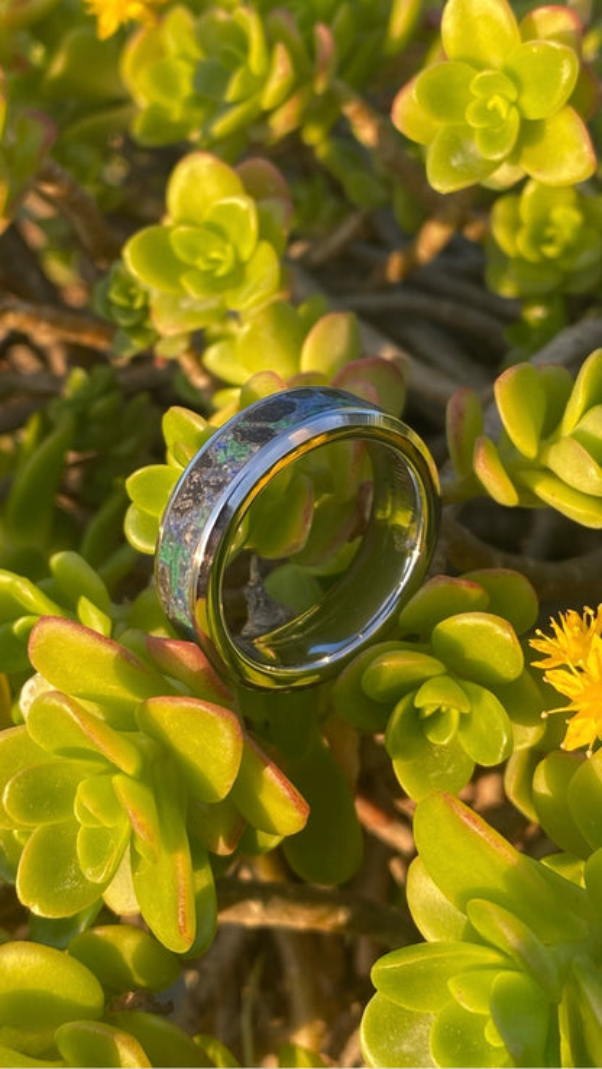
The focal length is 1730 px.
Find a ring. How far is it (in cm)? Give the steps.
Position in the image: (233, 499)
Edges: (207, 656), (384, 412)
Apparent size = √((384 - 207)² + (656 - 412)²) = 301 px
True size ≈ 2.3 cm
Distance from the camera = focal length × true size / apparent size = 1730 × 2.3 / 301 = 13.2 cm
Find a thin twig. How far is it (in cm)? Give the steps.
Position in the image: (307, 910)
Edges: (217, 896), (407, 926)
Apparent size = √((407 - 217)² + (926 - 896)²) = 192 px
True size ≈ 1.7 cm
Distance from the camera = focal length × true size / apparent size = 1730 × 1.7 / 192 = 15.3 cm
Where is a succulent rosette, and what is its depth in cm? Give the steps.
Position in the image: (450, 682)
Edges: (398, 777), (511, 572)
Apparent size = √((511 - 398)² + (777 - 572)²) = 234 px
True size ≈ 1.8 cm
Distance from the camera = focal length × true size / apparent size = 1730 × 1.8 / 234 = 13.3 cm
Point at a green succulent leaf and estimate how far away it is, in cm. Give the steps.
Position in the image: (167, 871)
Edges: (164, 764), (170, 949)
Apparent size = √((170 - 164)² + (949 - 764)²) = 185 px
True size ≈ 1.4 cm
Distance from the camera = focal length × true size / apparent size = 1730 × 1.4 / 185 = 13.1 cm
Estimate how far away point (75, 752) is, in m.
0.13
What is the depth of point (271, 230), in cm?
16.8
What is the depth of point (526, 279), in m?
0.19
